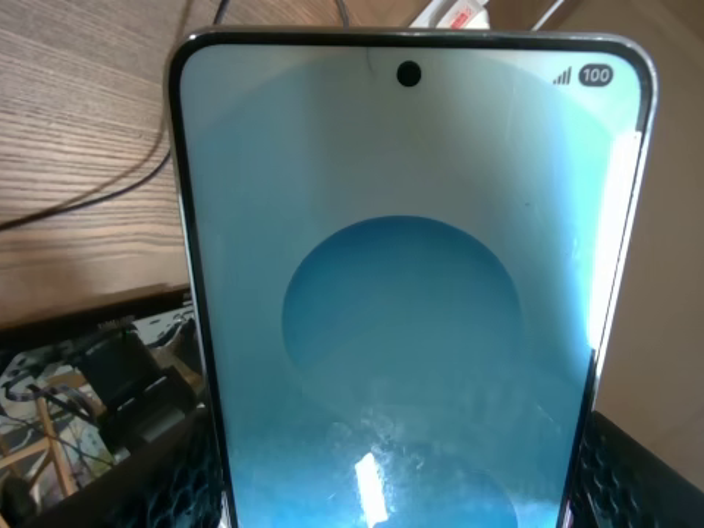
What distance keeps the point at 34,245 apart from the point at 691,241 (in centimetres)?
86.2

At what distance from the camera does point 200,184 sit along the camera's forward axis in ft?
0.25

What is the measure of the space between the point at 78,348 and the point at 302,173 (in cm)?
48.9

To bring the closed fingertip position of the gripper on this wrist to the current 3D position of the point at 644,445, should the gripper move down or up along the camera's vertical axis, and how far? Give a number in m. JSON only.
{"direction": "down", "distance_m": 0.288}

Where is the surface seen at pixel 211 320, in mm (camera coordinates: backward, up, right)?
(-86, -10, -24)

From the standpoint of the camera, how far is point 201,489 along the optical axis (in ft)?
0.31

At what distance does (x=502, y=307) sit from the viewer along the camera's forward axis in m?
0.08

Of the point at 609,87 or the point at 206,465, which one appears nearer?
the point at 609,87

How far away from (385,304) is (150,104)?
1.007 ft

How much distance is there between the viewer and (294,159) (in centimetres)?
7.5

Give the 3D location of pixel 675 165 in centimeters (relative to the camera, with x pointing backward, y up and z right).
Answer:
(-71.9, 16.1, 52.3)

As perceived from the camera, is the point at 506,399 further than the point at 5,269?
No

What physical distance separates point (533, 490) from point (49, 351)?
0.48 m

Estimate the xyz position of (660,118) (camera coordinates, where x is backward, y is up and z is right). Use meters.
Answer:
(-0.721, 0.237, 0.499)

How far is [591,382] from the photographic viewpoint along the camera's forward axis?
0.08 metres

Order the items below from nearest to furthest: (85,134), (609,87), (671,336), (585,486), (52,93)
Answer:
(609,87) < (585,486) < (52,93) < (85,134) < (671,336)

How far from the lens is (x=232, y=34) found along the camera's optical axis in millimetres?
70

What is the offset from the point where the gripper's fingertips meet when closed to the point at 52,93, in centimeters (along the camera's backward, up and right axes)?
(-18.3, 12.8, -17.3)

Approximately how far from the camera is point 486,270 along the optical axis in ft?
0.25

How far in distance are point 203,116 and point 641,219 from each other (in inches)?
33.30

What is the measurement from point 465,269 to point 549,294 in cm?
1.5

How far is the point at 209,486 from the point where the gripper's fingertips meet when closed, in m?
0.04

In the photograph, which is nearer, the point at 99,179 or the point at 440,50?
the point at 440,50

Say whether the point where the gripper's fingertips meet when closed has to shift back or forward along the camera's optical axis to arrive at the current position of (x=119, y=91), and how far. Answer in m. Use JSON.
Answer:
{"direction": "forward", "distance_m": 0.211}

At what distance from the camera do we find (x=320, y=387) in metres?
0.09

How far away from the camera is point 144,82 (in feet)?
1.02

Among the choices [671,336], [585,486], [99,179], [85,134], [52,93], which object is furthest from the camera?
[671,336]
